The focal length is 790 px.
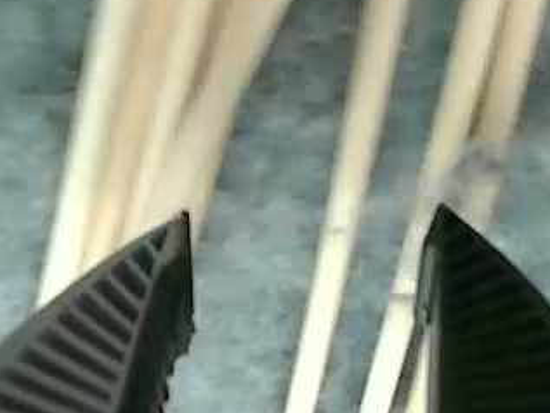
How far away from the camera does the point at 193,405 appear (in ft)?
0.580

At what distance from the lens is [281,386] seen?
178 mm

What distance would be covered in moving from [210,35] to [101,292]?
44 mm

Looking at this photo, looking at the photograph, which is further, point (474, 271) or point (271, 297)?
point (271, 297)

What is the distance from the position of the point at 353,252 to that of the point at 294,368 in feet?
0.111

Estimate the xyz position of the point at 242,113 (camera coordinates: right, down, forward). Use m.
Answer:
(-0.006, -0.016, 0.134)

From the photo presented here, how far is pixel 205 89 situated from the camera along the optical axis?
12.9 cm

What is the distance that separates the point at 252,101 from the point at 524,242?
0.220ft

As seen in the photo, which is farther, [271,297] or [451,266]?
[271,297]

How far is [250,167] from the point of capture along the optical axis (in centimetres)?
14.1

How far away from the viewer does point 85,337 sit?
0.103 meters

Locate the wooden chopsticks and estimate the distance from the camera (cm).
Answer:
[360, 143], 14.1 cm

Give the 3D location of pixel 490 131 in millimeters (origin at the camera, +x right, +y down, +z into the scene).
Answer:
(39, -14, 144)

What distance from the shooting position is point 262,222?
0.490ft

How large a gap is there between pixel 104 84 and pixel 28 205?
0.094 feet

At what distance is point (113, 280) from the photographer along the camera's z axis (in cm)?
11.2

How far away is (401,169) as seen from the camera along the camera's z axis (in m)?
0.146
